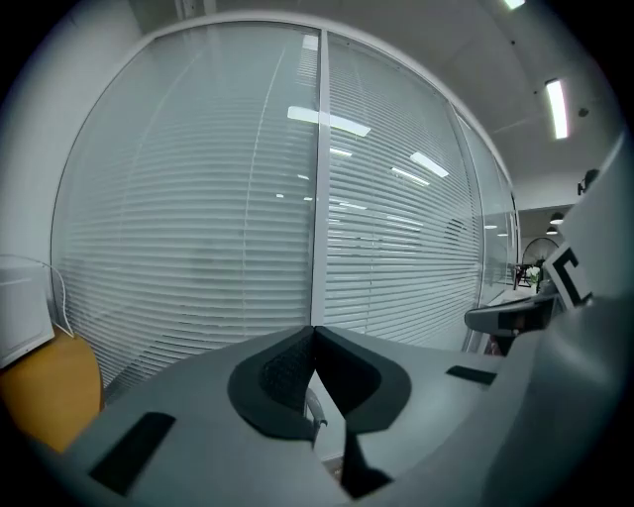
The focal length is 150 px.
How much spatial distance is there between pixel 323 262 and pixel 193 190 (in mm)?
315

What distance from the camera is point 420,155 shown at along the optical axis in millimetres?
420

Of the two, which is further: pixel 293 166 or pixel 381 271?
pixel 381 271

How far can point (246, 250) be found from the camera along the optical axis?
0.906 ft

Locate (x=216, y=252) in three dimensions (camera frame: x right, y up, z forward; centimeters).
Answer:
(-19.7, 0.1, 25.9)

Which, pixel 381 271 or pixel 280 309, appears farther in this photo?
pixel 381 271

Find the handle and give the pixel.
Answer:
(315, 408)

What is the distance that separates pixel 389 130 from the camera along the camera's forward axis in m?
0.38

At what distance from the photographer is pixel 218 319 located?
258 millimetres

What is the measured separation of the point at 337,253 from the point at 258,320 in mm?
222

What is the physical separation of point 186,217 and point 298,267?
25.4cm

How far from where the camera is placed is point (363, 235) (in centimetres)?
34.7

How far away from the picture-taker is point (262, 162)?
0.924ft

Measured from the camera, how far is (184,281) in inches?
9.39

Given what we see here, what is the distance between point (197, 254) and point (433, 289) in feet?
2.21

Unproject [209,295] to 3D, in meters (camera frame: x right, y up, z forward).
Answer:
(-0.215, -0.085, 0.254)

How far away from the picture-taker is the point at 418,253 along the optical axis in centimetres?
40.6
